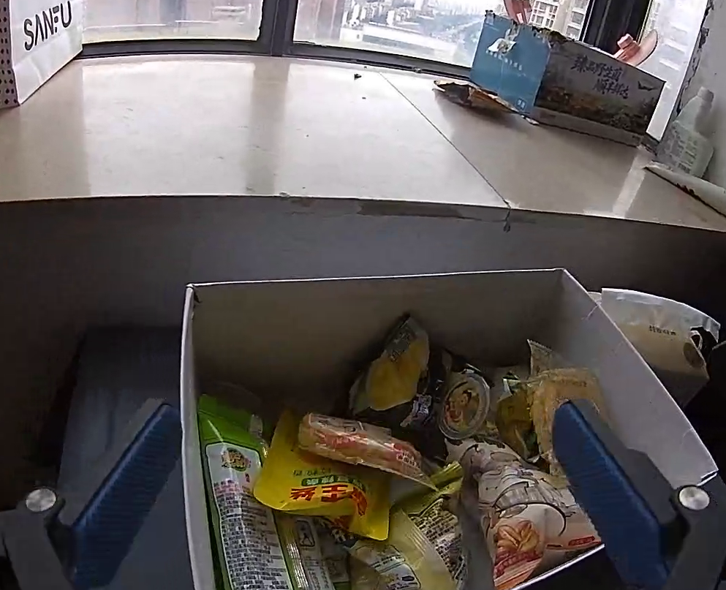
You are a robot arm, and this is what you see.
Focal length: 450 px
**If you measured straight from pixel (363, 39) to pixel (131, 403) with a ruler, what would you get?
1: 78 cm 2: 122 cm 3: 191 cm 4: 300 cm**
1

**How far does the camera sit from pixel (131, 403)?
1: 31 cm 2: 19 cm**
1

**Is distance camera to pixel (363, 39) smaller than 100 cm?
1: No 2: Yes**
2

**How far are pixel (694, 12) and pixel (172, 185) from each other?
1: 102 cm 2: 65 cm**
1

**Which of pixel (23, 343) and pixel (694, 12) is the camera farther from?
1: pixel (23, 343) 2: pixel (694, 12)**
2

**What's the distance to pixel (31, 431) from the camera position?
1: 42 cm 2: 67 cm**
1

**Say the depth of pixel (172, 185).
1: 32 cm 2: 57 cm**
1

